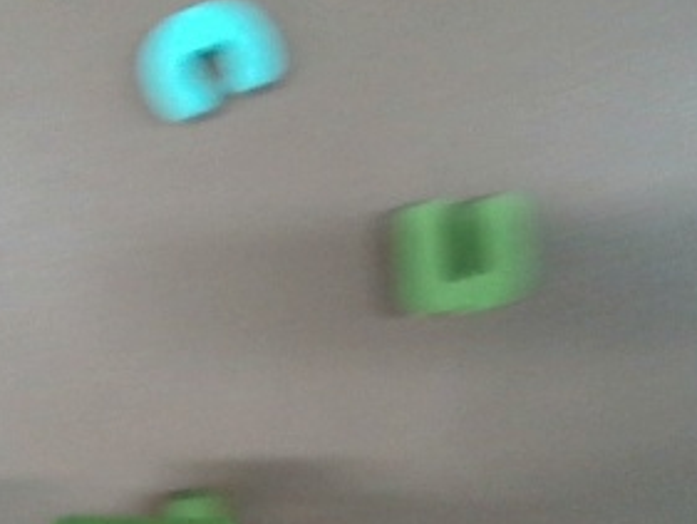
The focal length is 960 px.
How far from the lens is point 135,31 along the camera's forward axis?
20.1 cm

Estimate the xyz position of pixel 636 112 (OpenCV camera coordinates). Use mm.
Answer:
(60, -31, 215)

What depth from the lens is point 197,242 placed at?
20.4cm

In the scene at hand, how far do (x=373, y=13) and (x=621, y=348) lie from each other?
0.09 metres

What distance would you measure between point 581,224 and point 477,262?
0.99 inches

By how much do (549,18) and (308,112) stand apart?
54 millimetres

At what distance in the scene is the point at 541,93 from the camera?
8.37 inches

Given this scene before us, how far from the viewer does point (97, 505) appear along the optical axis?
0.663 ft

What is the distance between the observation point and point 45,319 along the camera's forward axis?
0.20 meters

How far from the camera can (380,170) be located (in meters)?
0.21

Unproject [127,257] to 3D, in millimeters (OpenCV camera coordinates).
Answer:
(-47, -1, 202)

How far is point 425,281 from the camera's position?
0.21 m

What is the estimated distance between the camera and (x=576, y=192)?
0.21 meters

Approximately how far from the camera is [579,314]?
0.21 meters

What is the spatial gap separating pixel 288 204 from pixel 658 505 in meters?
0.10

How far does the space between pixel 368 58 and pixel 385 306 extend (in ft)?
0.17

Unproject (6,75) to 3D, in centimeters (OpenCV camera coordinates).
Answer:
(-7.3, -4.0, 19.7)
